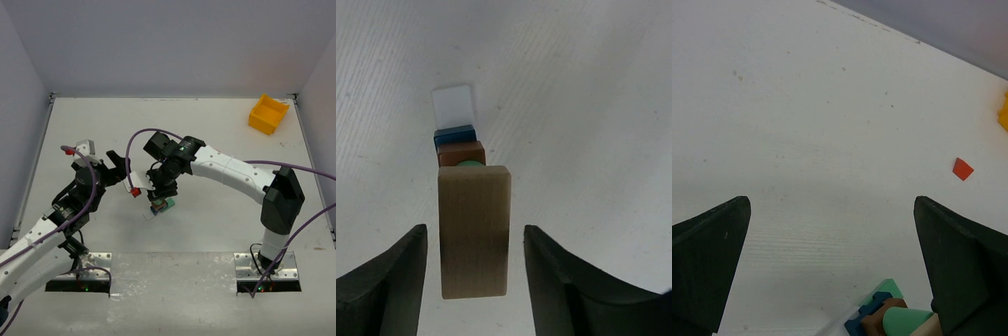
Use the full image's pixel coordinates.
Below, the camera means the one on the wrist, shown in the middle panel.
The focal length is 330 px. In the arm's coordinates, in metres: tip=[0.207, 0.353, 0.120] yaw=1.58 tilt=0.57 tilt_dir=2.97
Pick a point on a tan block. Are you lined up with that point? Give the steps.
Tan block: pixel (474, 204)
Going straight down, the gripper lands at: (478, 223)
Offset right in the picture: about -0.004 m
Offset up in the picture: about 0.015 m
Picture right, in the arm's axes = (cos(yaw), sin(yaw)) = (cos(1.58), sin(1.58)) = (-0.009, 1.000)
Picture up, in the arm's axes = (-sin(yaw), cos(yaw)) = (-1.000, -0.009)
Move = offset right * picture right + offset up * picture up = -0.004 * (-0.009, 1.000) + 0.015 * (-1.000, -0.009) = (-0.015, -0.004) m
New position = tip + move = (0.207, 0.353) + (-0.015, -0.004) = (0.192, 0.349) m
Distance to move = sqrt((-0.015)^2 + (-0.004)^2) = 0.016 m
Lined up (within 0.02 m)? 0.016 < 0.02, so yes
